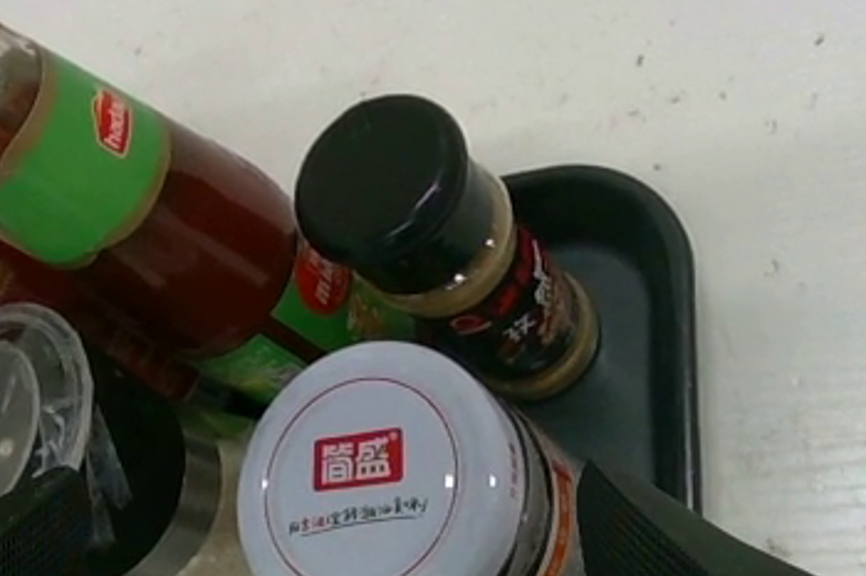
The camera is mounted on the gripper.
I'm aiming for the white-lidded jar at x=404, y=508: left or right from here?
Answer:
right
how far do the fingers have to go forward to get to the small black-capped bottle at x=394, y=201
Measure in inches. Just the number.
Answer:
3.0
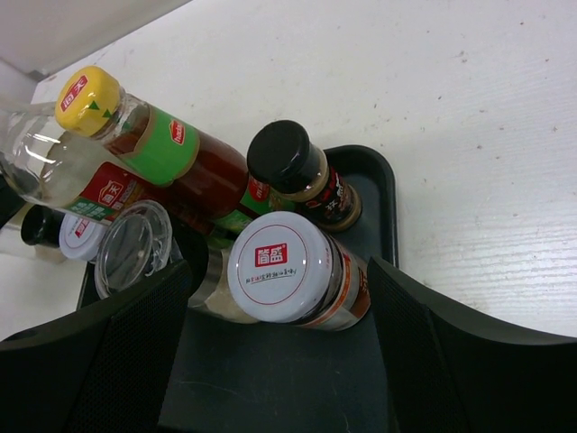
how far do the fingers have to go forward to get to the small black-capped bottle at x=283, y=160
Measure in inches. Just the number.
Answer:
2.9
